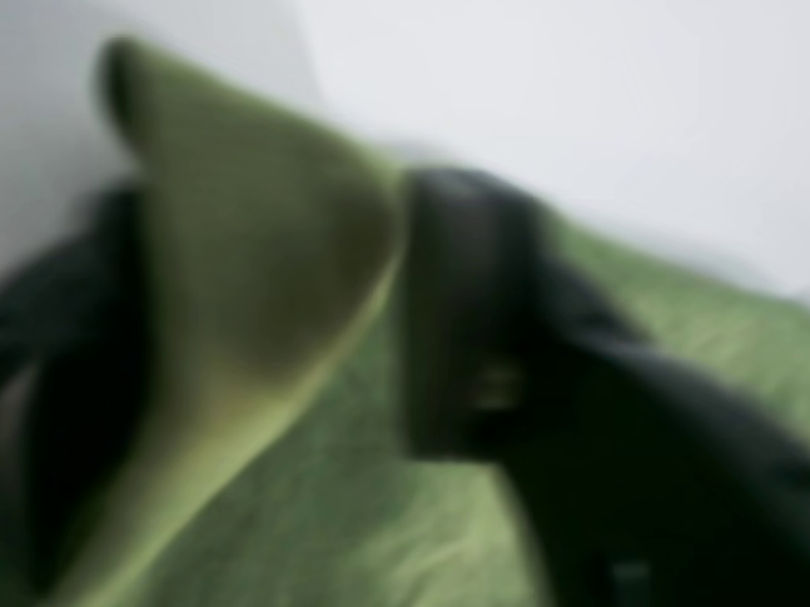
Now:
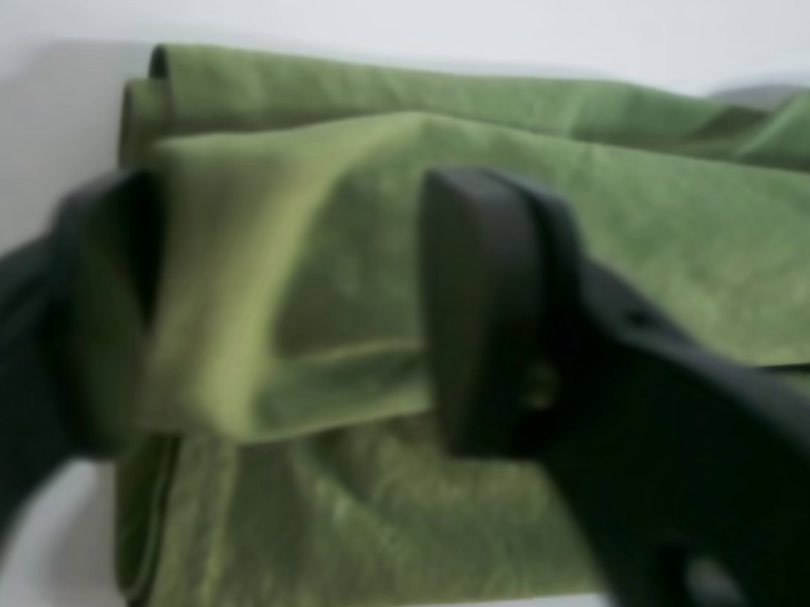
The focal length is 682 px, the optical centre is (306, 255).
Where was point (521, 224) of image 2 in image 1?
on the gripper
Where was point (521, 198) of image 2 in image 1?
on the gripper
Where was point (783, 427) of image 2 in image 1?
on the gripper
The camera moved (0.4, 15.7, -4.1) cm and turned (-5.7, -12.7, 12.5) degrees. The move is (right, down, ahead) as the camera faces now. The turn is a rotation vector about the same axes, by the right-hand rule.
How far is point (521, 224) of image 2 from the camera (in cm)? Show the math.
Same point in image 1: it moves with the camera, so can't triangulate
Depth ≈ 8.5 cm
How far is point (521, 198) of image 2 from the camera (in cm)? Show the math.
Same point in image 1: it moves with the camera, so can't triangulate
Depth ≈ 8.8 cm
